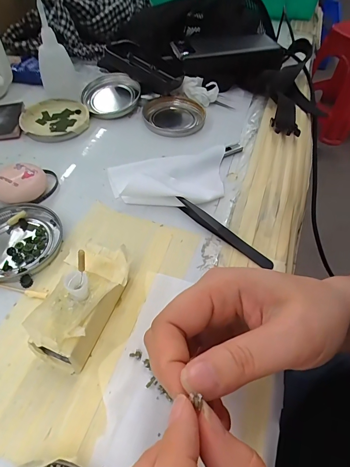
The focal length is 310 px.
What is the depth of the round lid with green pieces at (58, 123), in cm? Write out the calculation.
Edge pixels: (19, 120), (89, 120)
Physical span across the view ~ 8.7 cm
Span in the image = 89 - 19 = 70 px
Distance from the camera = focal length * physical span / span in the image = 310 * 8.7 / 70 = 38.5 cm
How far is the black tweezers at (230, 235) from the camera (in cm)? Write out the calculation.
Edge pixels: (177, 198), (272, 268)
Physical span across the view ~ 10.6 cm
Span in the image = sqrt((272 - 177)**2 + (268 - 198)**2) = 118 px
Distance from the camera = focal length * physical span / span in the image = 310 * 10.6 / 118 = 27.8 cm
